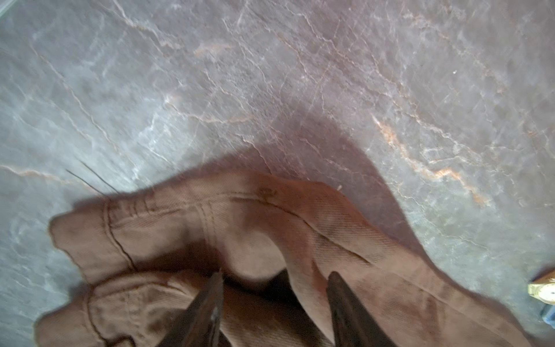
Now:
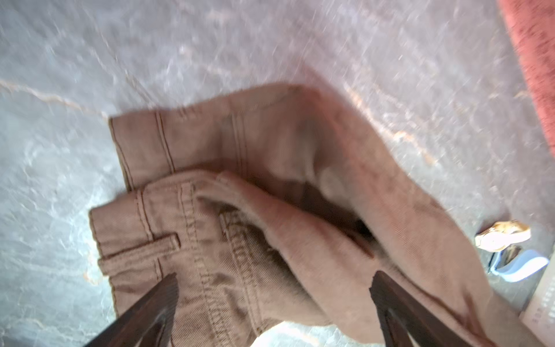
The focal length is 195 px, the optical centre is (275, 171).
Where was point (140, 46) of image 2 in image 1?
[118, 102]
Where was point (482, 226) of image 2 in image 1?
[541, 272]
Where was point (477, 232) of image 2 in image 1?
[531, 279]
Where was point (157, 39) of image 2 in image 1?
[137, 90]
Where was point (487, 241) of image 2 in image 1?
[545, 292]
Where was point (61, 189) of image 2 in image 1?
[52, 264]
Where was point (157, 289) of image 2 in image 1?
on the gripper
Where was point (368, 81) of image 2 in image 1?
[406, 110]
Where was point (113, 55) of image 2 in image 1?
[88, 115]
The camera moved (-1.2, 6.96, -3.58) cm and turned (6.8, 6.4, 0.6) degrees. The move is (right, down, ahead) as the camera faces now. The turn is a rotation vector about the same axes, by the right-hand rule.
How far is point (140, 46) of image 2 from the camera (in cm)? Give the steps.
Match in image 1: (118, 102)
Lens distortion: small, but non-square pixels can throw off triangulation
Depth ≈ 16.4 cm
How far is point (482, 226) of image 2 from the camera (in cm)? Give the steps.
Match in image 1: (541, 272)
Lens distortion: small, but non-square pixels can throw off triangulation
Depth ≈ 31.5 cm
